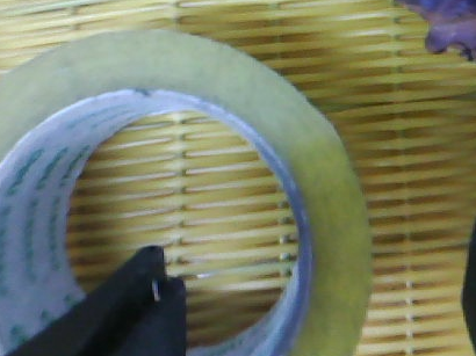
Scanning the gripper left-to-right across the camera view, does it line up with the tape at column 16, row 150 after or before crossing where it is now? before
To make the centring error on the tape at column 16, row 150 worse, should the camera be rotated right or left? right
